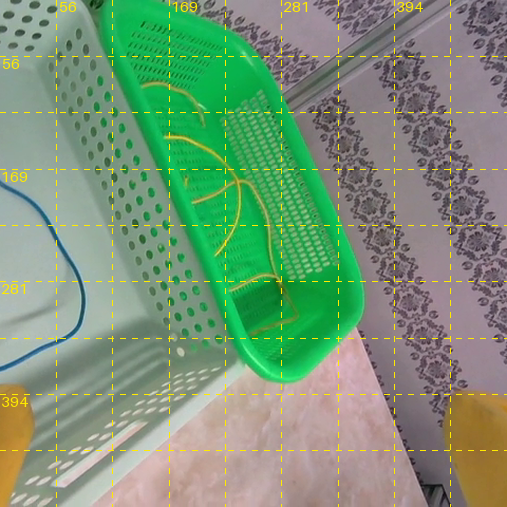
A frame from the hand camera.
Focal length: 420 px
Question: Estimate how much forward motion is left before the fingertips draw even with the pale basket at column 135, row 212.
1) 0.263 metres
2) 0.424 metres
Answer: 1

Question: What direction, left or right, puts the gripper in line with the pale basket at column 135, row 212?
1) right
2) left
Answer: 2

